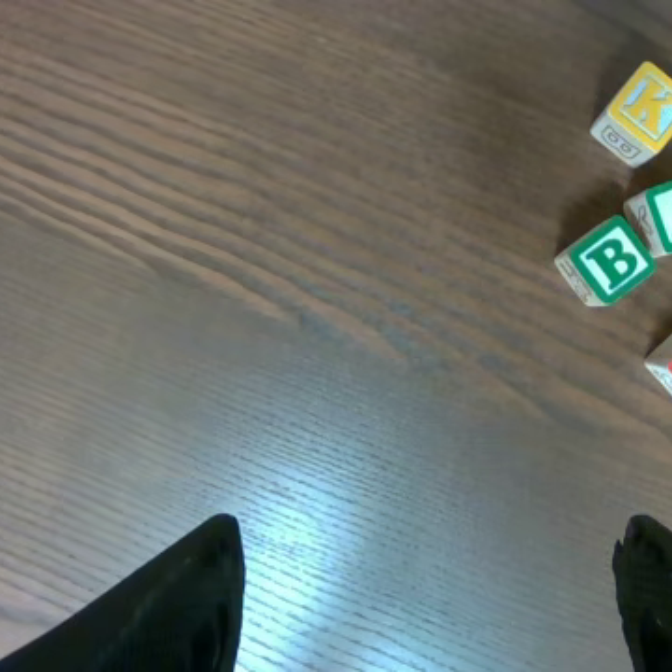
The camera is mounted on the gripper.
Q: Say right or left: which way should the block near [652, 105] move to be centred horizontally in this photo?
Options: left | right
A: left
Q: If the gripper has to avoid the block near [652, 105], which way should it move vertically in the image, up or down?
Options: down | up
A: down
